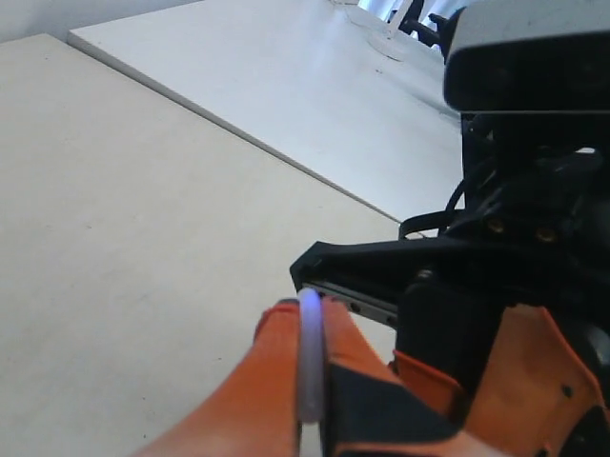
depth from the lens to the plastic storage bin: Not visible.
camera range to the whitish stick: 3.6 inches.
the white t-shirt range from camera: Can't see any white t-shirt.
